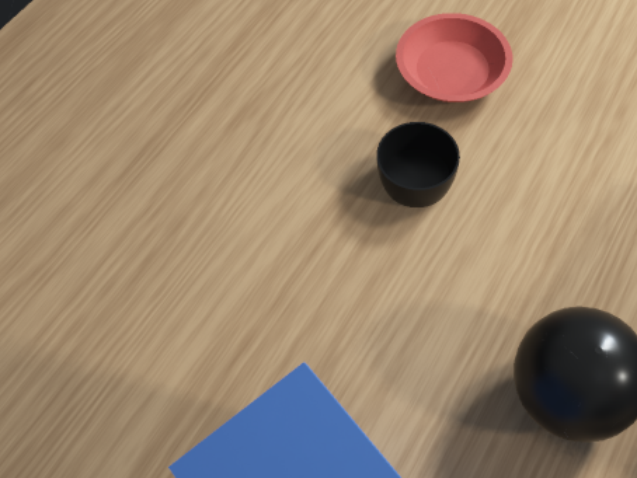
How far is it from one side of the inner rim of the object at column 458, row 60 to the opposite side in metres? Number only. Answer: 0.058
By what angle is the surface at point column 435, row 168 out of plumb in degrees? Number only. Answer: 90
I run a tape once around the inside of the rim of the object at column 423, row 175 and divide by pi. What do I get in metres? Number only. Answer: 0.040
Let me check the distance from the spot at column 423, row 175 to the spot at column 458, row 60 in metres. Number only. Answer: 0.083
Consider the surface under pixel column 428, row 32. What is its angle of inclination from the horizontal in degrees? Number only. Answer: 52
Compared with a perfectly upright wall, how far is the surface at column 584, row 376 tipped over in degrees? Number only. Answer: 66
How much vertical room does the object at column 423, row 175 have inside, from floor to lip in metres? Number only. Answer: 0.019
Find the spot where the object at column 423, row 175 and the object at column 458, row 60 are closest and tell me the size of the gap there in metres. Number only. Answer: 0.024
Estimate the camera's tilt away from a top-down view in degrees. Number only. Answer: 29
